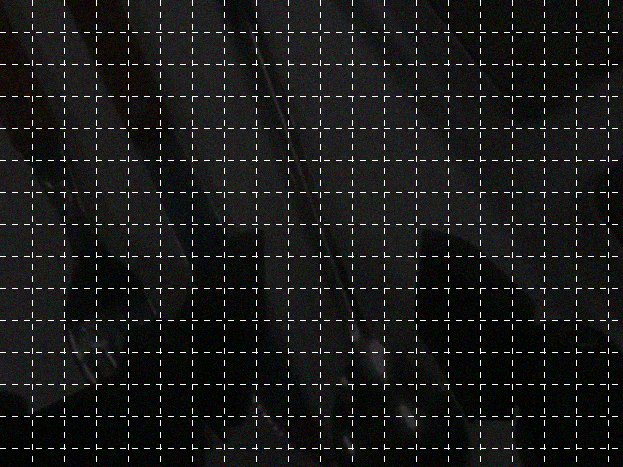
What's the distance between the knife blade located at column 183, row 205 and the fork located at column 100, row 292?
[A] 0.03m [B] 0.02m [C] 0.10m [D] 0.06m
A
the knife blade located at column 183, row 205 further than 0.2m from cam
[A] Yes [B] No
B
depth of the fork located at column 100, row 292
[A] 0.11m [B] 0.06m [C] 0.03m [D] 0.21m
A
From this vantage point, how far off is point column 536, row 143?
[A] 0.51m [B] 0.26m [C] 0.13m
C
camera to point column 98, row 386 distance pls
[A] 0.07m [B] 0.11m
A
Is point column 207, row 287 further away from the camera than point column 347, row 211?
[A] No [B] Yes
A
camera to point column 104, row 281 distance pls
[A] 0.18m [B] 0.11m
B
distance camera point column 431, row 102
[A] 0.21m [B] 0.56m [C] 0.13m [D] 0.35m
C
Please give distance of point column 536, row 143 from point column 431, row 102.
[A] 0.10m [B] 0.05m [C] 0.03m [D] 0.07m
C
